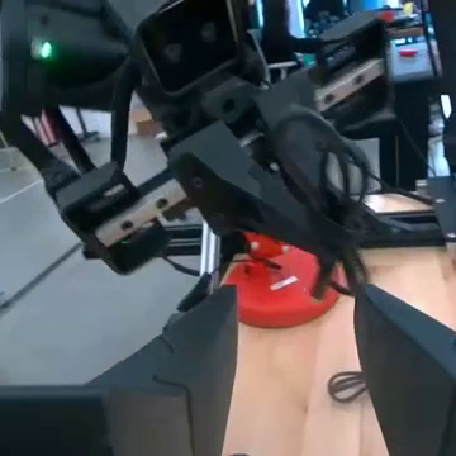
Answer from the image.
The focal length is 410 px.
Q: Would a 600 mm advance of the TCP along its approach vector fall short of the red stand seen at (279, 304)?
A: No
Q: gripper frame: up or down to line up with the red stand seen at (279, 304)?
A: Down
